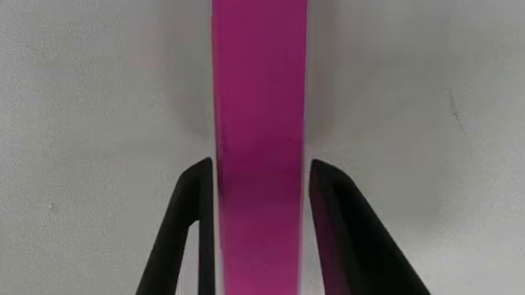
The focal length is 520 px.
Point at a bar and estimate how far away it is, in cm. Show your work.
Location: (259, 74)
Endpoints: (216, 142), (304, 142)
Size in pixels = 304 - 216 = 88 px
True size: about 1.9 cm
Depth = focal length * true size / size in pixels = 520 * 1.9 / 88 = 11.2 cm
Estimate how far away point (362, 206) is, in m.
0.10
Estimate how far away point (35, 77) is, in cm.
12.6
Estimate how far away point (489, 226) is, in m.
0.14
